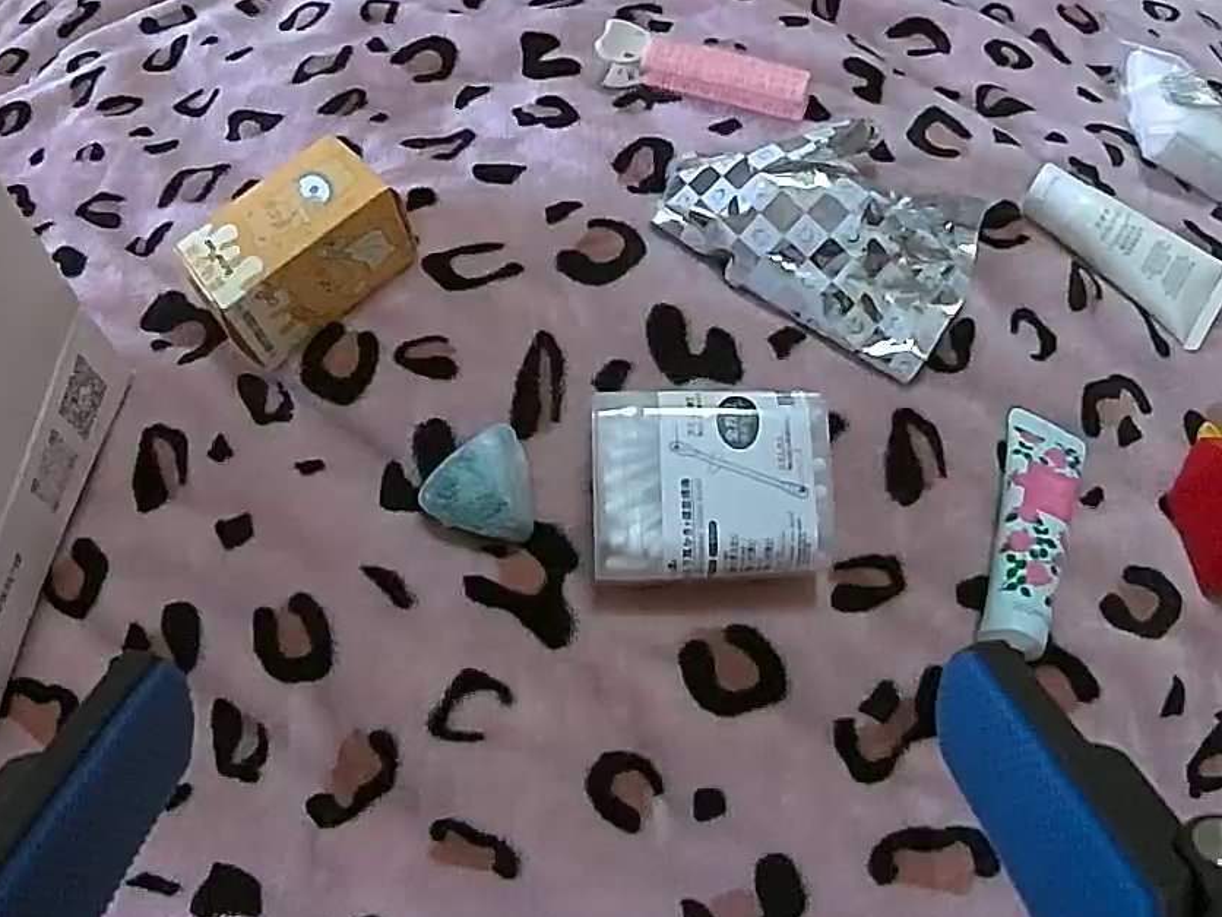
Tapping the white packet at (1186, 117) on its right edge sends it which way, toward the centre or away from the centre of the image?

Toward the centre.

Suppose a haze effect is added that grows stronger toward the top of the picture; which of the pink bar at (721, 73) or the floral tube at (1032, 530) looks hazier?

The pink bar.

